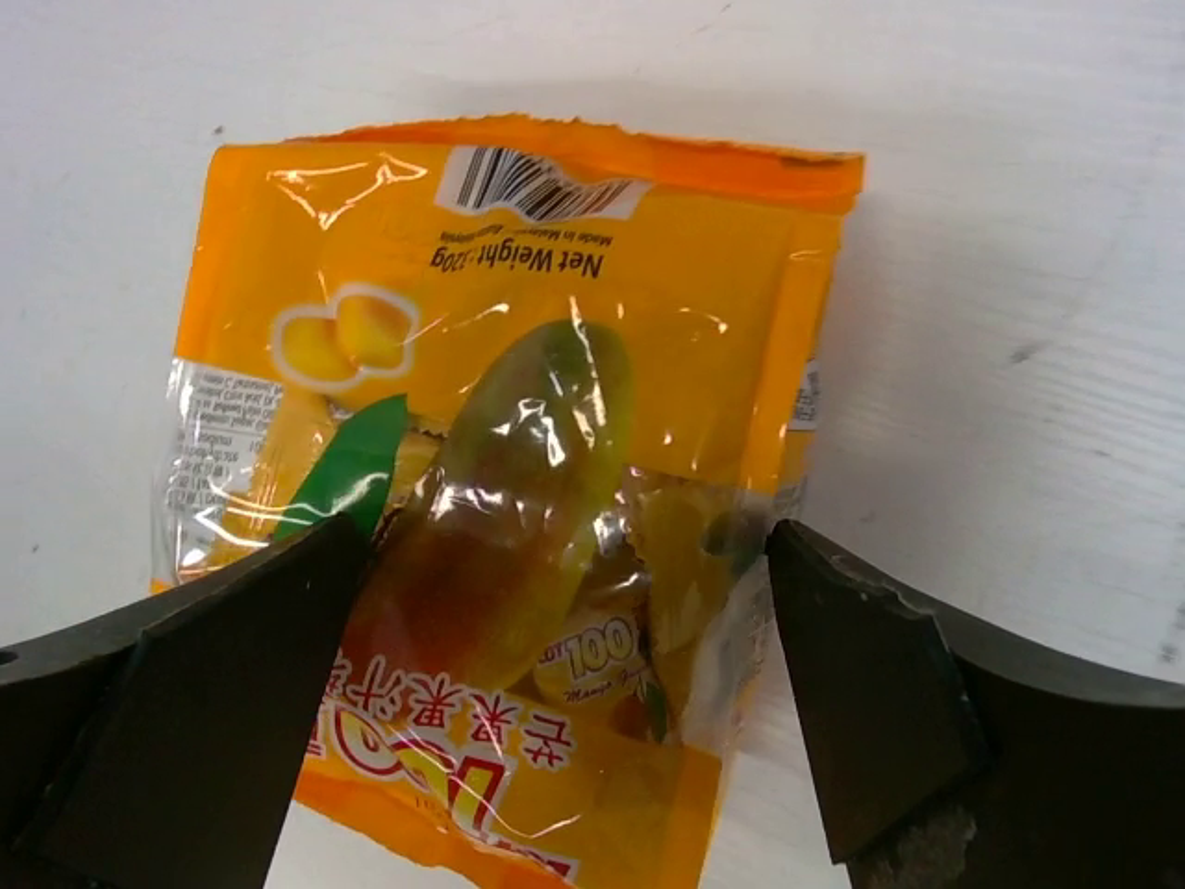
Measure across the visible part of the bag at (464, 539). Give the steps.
Actual size ≈ 16.0 cm
Edges: (404, 855), (545, 124)
Size in the image = √((545 − 404)² + (855 − 124)²) = 744 px
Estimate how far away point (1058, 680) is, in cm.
6.9
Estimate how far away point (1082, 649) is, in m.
0.166
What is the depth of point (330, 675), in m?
0.139
